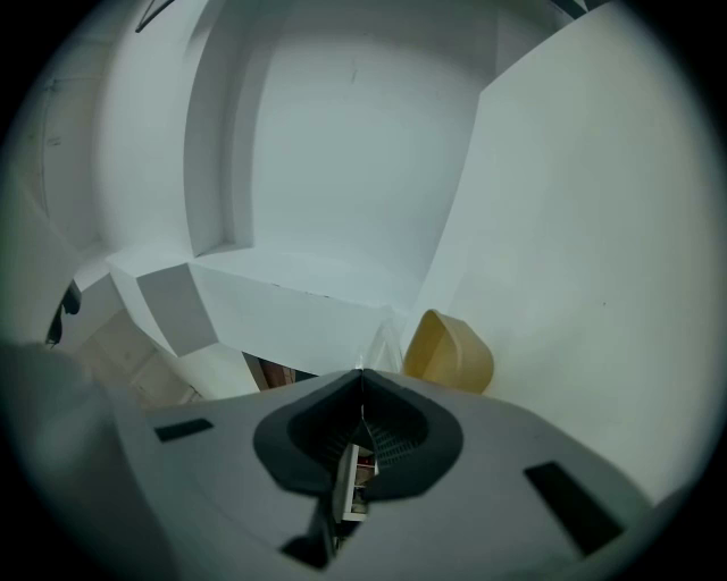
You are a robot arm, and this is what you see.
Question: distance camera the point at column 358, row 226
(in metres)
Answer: It's about 0.485 metres away.

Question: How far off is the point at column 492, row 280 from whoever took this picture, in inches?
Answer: Approximately 6.2 inches.

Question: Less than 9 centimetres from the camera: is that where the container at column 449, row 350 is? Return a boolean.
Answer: false

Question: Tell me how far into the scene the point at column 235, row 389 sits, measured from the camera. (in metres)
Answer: Roughly 1.043 metres from the viewpoint.

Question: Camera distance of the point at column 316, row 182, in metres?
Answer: Approximately 0.433 metres.

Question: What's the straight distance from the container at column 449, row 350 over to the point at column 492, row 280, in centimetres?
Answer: approx 10.8 centimetres

